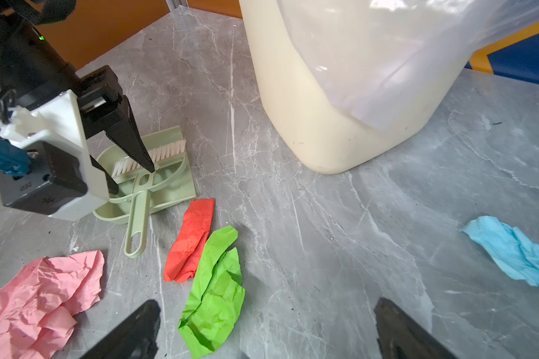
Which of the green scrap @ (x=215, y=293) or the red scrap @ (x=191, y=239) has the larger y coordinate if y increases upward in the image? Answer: the red scrap
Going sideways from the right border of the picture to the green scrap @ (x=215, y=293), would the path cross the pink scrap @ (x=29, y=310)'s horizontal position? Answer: no
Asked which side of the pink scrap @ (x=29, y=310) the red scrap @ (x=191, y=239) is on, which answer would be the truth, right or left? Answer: right
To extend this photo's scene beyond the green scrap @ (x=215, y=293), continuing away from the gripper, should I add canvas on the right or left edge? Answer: left
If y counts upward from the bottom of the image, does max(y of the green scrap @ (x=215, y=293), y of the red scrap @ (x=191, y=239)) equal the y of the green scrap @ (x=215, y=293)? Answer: no
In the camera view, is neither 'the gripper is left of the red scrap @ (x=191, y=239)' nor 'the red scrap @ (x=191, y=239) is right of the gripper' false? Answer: no
